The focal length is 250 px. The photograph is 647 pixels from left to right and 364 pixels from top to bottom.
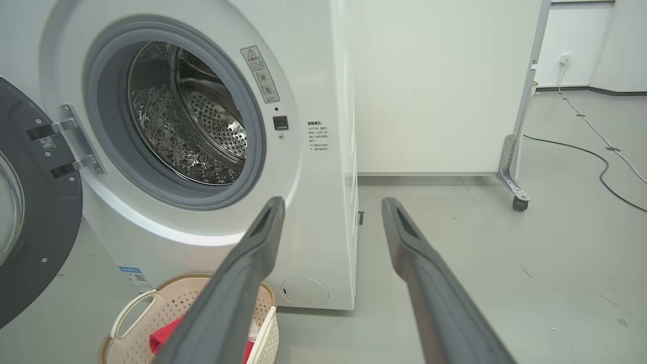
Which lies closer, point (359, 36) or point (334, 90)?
point (334, 90)

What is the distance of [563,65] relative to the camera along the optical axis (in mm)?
2261

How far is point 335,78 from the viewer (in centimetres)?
31.7

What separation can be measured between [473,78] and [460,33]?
14.8 cm

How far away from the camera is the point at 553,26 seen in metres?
2.118

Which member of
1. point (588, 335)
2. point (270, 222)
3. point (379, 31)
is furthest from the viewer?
point (379, 31)

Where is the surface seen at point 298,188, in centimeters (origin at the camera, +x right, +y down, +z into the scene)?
(-3.8, 1.1, 40.5)

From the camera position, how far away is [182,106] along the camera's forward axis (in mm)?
713

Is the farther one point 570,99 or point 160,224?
point 570,99

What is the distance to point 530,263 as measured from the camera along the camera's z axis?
65.4 centimetres

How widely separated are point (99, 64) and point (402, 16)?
2.518ft

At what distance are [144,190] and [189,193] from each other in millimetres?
82

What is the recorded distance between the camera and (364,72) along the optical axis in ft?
2.788

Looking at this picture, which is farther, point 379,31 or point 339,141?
point 379,31

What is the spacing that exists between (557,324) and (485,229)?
1.068ft

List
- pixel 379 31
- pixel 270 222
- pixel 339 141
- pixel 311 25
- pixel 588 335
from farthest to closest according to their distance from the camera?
pixel 379 31
pixel 588 335
pixel 339 141
pixel 311 25
pixel 270 222

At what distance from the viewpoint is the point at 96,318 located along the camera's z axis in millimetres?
624

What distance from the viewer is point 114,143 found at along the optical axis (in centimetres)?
44.2

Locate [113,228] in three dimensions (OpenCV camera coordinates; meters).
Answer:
(-0.449, 0.101, 0.521)

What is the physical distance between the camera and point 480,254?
70.1 centimetres

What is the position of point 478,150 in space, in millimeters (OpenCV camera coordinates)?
(587, -116, 922)

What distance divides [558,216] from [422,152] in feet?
1.613

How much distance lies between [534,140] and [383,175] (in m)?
1.017
